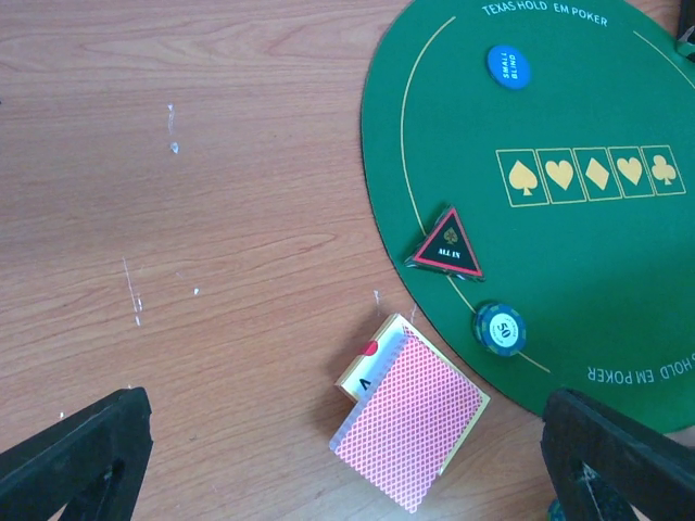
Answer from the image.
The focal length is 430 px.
The spot at <163, 78> sits 0.31 m from the camera.
Straight-line distance, the spot at <305, 257> to the spot at <117, 167>: 0.14 m.
The straight-line distance between the spot at <369, 262> and the spot at <130, 271> is 0.17 m.
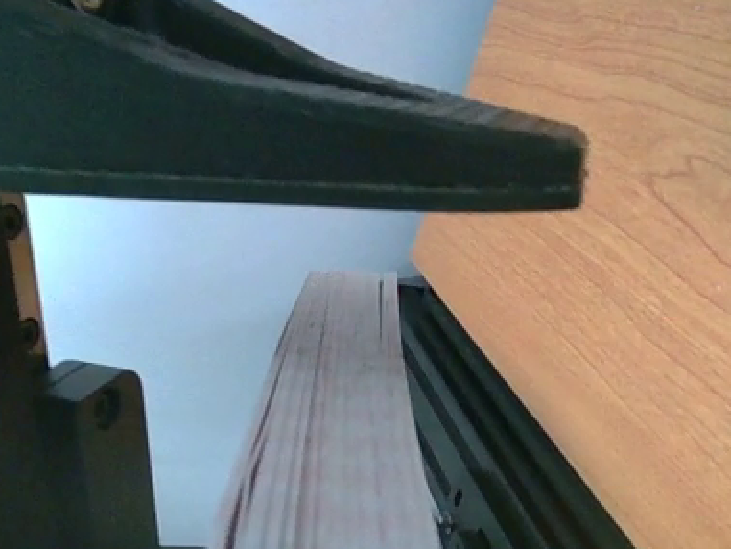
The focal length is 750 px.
The spot at <94, 475> sits 0.13 m from the camera.
Straight-line distance, the spot at <94, 475> to the spot at <685, 308>: 0.22 m.
The straight-line distance between the spot at <461, 390> and the spot at <119, 329> is 0.27 m.
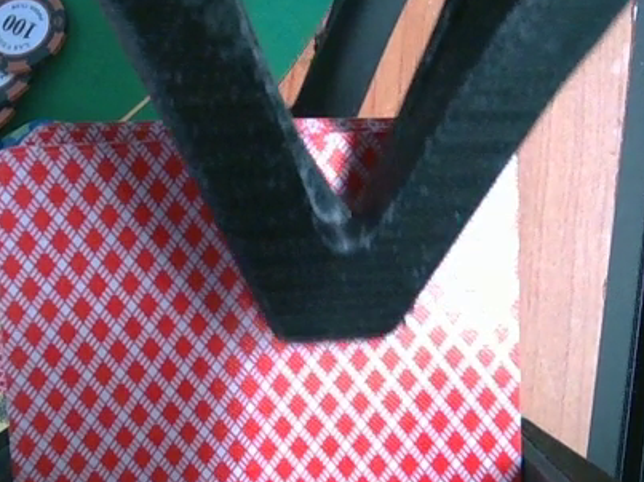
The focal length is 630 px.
The spot at <75, 377> sits 0.07 m from the camera.
Straight-line distance, the spot at <547, 58> to the spot at <598, 442>: 0.23 m.
The straight-line distance between the spot at <45, 0> and the spot at <590, 139> is 0.22 m.
